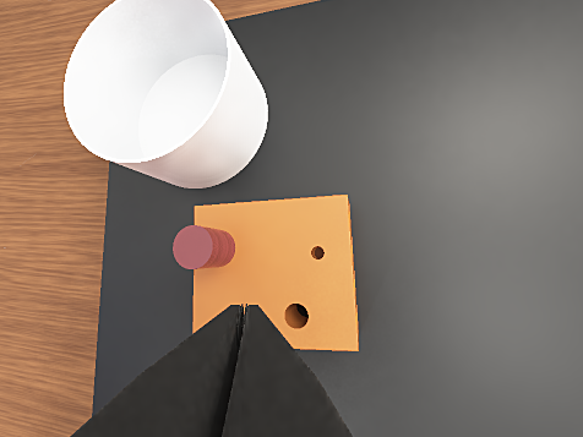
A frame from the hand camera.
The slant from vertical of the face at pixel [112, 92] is 0 deg.
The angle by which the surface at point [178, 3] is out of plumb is 0 deg.
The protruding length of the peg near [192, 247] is 3 cm.
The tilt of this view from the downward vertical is 13 deg.
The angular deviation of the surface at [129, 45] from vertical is 0 deg.
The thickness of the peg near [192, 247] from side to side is 2 cm.
